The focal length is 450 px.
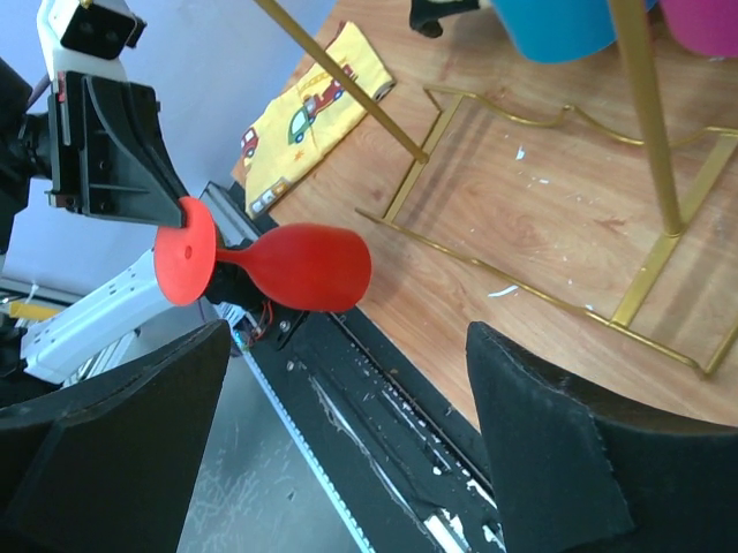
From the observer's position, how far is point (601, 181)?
0.377 m

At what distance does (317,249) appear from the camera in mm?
369

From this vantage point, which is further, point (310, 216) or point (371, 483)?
point (310, 216)

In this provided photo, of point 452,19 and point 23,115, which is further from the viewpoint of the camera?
point 452,19

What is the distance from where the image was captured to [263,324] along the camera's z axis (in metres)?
0.597

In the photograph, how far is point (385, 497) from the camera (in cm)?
41.2

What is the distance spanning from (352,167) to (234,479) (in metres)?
0.419

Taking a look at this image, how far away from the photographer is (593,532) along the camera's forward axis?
2.77 inches

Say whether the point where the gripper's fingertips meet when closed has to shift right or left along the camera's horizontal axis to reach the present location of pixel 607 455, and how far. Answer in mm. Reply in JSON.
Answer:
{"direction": "right", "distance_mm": 41}

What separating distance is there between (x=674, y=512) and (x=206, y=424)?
4.41 inches

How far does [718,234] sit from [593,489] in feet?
1.093

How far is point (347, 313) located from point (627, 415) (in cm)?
45.4

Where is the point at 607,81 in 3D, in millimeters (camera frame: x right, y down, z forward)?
(218, -174, 400)

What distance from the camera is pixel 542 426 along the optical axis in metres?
0.086

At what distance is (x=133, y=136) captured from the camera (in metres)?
0.317

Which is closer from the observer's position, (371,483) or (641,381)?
(641,381)

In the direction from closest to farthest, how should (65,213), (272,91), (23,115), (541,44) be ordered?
(541,44), (23,115), (65,213), (272,91)

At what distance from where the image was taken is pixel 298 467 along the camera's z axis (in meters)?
0.489

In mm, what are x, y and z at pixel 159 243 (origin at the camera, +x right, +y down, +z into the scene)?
(-149, -22, 324)

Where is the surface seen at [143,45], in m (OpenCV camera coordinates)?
(-0.330, -0.339, 0.659)

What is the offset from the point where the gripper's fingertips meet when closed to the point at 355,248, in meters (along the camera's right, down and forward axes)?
(-0.002, -0.042, 0.245)

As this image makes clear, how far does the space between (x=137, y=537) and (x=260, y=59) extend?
2.599ft

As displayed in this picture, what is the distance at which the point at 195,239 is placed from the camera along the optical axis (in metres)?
0.300

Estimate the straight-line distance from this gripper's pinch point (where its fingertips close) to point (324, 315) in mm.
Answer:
392

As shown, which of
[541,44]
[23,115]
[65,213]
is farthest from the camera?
[65,213]

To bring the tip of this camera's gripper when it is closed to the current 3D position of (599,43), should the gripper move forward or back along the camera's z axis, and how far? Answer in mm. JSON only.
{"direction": "forward", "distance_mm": 74}

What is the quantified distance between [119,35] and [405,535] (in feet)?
1.510
